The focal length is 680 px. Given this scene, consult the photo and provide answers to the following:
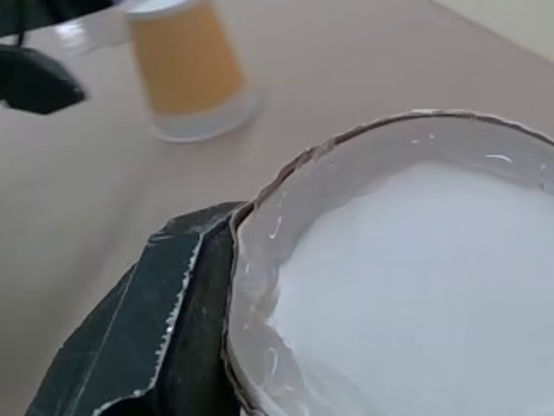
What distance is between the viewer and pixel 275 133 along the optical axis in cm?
42.5

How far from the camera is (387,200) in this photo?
9.4 cm

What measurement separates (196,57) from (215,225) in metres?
0.351

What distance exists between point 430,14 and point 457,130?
1.528ft

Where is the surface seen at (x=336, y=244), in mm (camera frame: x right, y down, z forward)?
(8, 5, 92)

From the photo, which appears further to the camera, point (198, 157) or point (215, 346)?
point (198, 157)

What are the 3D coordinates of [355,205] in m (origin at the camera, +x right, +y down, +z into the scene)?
(0.011, 0.000, 0.096)

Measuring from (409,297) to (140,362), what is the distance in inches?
1.40

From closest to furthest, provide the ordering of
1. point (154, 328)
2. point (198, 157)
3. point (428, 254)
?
point (154, 328)
point (428, 254)
point (198, 157)

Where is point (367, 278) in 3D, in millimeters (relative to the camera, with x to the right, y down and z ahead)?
(12, 9, 87)

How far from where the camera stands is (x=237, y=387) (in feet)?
0.256

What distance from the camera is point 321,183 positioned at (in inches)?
3.85

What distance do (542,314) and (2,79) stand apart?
0.287 m

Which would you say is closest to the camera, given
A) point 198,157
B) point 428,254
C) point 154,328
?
point 154,328

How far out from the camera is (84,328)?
6.9cm

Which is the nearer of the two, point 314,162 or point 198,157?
point 314,162

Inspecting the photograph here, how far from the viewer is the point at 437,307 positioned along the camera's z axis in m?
0.082

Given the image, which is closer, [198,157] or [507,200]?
[507,200]

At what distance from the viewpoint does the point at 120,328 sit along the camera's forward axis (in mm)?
67

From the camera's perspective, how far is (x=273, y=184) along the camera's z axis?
98 millimetres

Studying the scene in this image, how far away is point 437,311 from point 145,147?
0.388m

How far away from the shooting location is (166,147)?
0.446 m
